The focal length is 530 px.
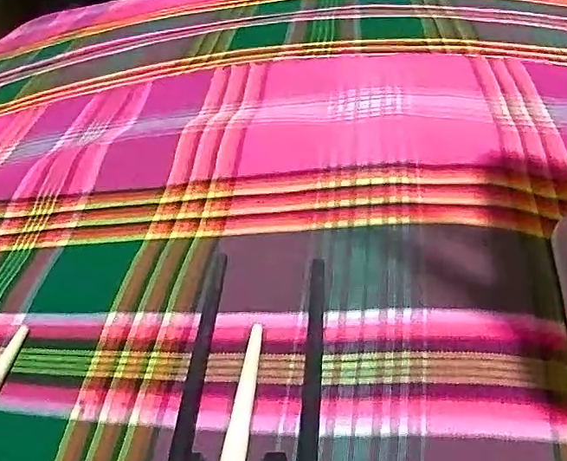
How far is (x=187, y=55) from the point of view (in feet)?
1.051

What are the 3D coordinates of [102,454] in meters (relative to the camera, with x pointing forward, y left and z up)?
(0.129, 0.049, -0.060)

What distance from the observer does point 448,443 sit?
117 mm

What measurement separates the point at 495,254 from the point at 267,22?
0.783 feet

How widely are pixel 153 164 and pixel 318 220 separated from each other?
86mm

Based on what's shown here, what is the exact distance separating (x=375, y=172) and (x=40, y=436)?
0.480ft

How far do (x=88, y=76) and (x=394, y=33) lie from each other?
196mm

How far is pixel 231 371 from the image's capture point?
14.3cm

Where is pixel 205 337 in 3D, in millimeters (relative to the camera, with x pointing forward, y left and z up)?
(153, 23, -31)

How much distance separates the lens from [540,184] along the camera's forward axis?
0.183 m

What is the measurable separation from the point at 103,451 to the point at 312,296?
0.247 ft

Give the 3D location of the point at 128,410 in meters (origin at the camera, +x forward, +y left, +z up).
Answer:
(0.139, 0.043, -0.050)

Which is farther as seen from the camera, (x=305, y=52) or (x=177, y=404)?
(x=305, y=52)

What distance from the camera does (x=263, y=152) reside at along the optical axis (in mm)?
219

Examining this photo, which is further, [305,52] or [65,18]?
[65,18]

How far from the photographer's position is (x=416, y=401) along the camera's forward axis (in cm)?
12.7

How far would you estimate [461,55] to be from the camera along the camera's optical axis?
267mm

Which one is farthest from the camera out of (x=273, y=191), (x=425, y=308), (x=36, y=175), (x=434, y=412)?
(x=36, y=175)

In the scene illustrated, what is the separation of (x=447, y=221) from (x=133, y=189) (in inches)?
4.97

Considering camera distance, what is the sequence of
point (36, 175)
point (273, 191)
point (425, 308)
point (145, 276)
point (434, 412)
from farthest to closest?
point (36, 175) → point (273, 191) → point (145, 276) → point (425, 308) → point (434, 412)

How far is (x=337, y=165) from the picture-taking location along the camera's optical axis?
0.204 metres

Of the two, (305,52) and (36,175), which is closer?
(36,175)

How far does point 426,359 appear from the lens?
0.446 feet
